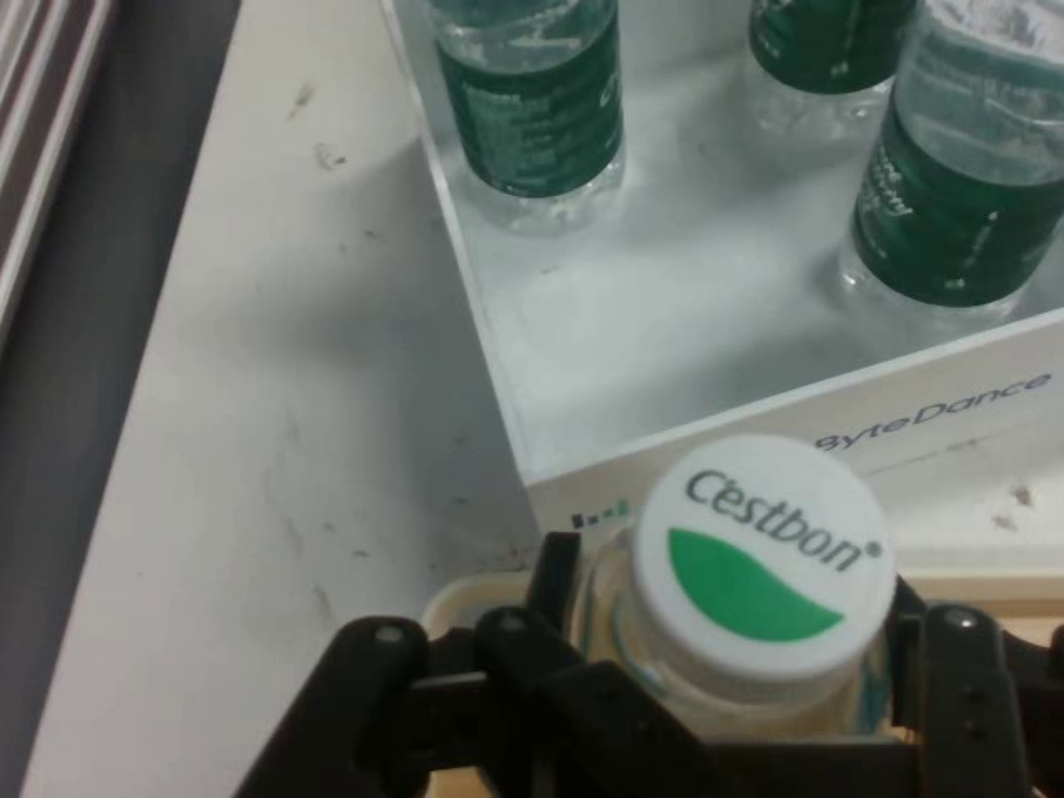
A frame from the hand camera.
1. How wide does the cap measure?
3.4 cm
2. How far from the camera would you say the cap is?
13.6 cm
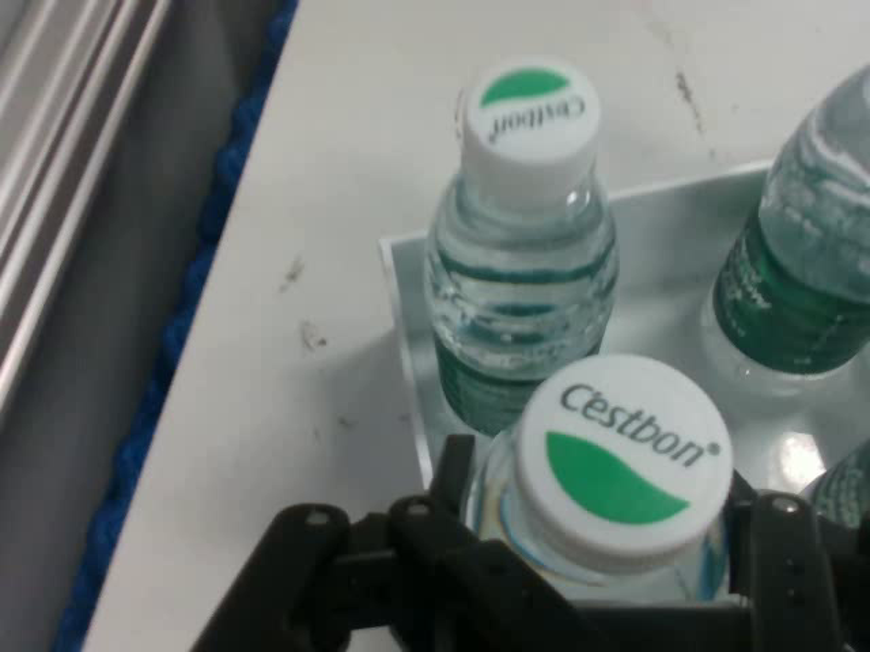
3. How far from the camera would you say the cap seen at [623, 444] is?
13.8 cm
